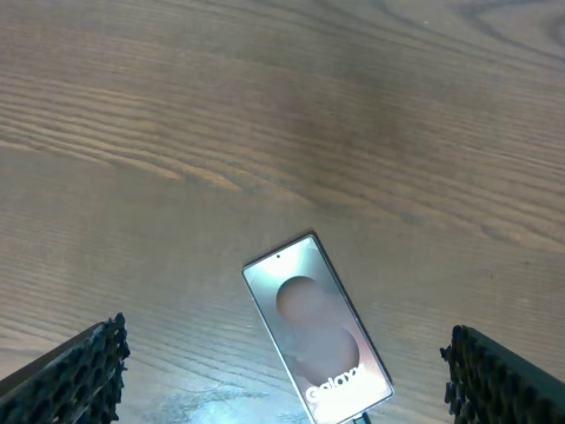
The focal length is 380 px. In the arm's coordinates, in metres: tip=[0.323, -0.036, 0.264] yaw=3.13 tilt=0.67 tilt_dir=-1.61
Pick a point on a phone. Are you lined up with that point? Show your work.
Phone: pixel (337, 372)
Going straight down, the gripper lands at: (286, 308)
Error right in the picture ≈ 0.048 m
Error up in the picture ≈ -0.057 m
Picture right, in the arm's axes = (cos(yaw), sin(yaw)) = (cos(3.13), sin(3.13)) = (-1.000, 0.012)
Picture up, in the arm's axes = (-sin(yaw), cos(yaw)) = (-0.012, -1.000)
Move = error right · picture right + error up · picture up = 0.048 · (-1.000, 0.012) + (-0.057) · (-0.012, -1.000) = (-0.047, 0.058) m
Target = tip + move = (0.323, -0.036) + (-0.047, 0.058) = (0.276, 0.022) m
Length of the move = √((-0.047)² + 0.058²) = 0.075 m
Lined up (within 0.02 m)? 0.075 ≥ 0.02, so no
